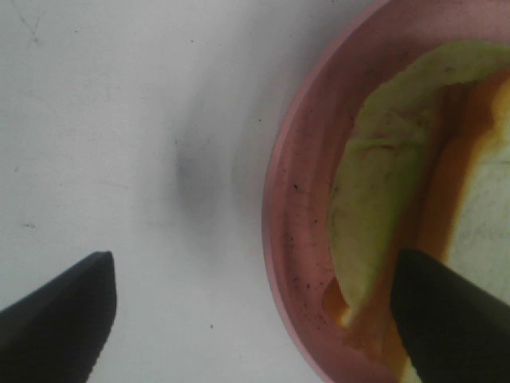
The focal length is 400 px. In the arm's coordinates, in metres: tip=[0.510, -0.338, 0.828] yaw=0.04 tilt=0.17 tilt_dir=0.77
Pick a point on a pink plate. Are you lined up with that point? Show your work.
Pink plate: pixel (397, 29)
Going straight down, the gripper lands at: (232, 203)
Error right in the picture: about 0.067 m
Error up in the picture: about 0.077 m
Picture right, in the arm's axes = (cos(yaw), sin(yaw)) = (cos(0.04), sin(0.04)) = (0.999, 0.040)
Picture up, in the arm's axes = (-sin(yaw), cos(yaw)) = (-0.040, 0.999)
Move = error right * picture right + error up * picture up = 0.067 * (0.999, 0.040) + 0.077 * (-0.040, 0.999) = (0.064, 0.080) m
Target = tip + move = (0.510, -0.338) + (0.064, 0.080) = (0.574, -0.258) m
Length of the move = sqrt(0.064^2 + 0.080^2) = 0.102 m
Lined up (within 0.02 m)? 0.102 >= 0.02, so no
